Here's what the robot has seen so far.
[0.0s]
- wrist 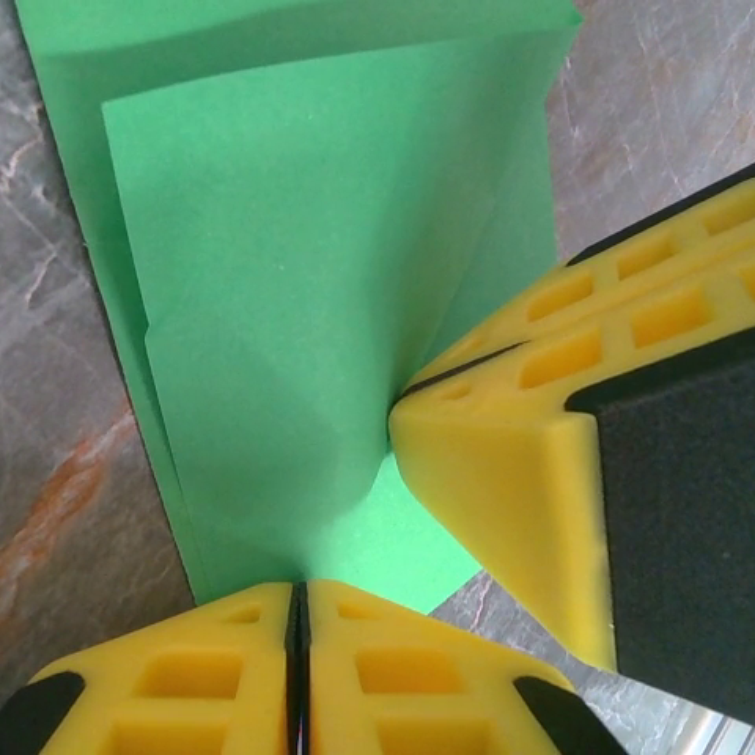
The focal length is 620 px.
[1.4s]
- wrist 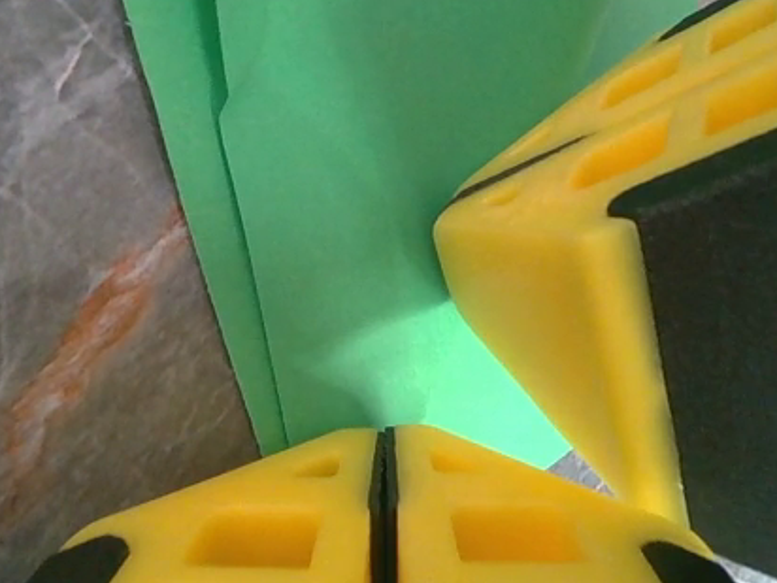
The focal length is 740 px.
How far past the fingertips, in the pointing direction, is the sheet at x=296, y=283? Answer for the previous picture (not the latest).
about 0.9 cm

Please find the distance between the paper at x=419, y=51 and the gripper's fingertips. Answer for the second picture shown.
about 5.1 cm

